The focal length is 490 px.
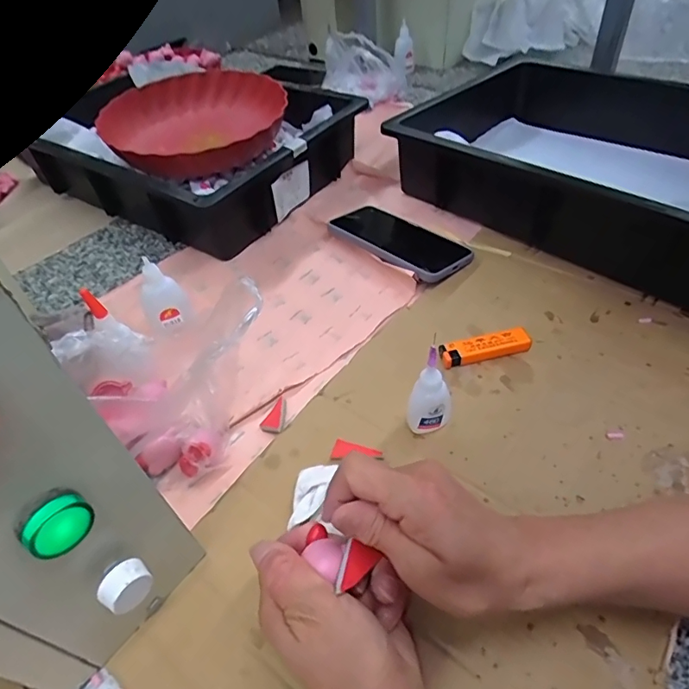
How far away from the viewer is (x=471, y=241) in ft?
1.89

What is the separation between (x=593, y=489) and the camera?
354 millimetres

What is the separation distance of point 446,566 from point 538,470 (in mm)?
162

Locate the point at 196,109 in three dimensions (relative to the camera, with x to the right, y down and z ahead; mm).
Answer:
(-224, -356, 738)

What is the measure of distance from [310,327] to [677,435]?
327 millimetres

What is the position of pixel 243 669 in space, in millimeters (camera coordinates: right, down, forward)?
(-60, 193, 290)

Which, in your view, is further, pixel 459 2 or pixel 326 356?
pixel 459 2

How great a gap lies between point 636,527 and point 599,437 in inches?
4.35

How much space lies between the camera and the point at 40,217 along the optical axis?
0.70 meters

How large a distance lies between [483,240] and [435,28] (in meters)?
0.61

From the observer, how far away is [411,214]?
62.1 centimetres

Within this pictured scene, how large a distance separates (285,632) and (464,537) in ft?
0.34

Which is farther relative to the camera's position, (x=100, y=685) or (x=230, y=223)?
(x=230, y=223)

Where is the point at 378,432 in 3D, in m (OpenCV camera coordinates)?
(0.028, 0.072, 0.398)

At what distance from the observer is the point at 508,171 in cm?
49.6

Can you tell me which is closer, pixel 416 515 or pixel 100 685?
pixel 416 515

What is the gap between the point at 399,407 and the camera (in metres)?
0.41

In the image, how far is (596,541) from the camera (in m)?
0.27

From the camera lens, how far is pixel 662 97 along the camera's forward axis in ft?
2.10

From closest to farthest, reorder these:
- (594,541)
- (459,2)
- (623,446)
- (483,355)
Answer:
(594,541) → (623,446) → (483,355) → (459,2)

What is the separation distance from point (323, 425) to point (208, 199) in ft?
0.90

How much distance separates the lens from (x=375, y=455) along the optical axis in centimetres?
37.7

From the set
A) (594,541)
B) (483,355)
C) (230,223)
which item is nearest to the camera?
(594,541)
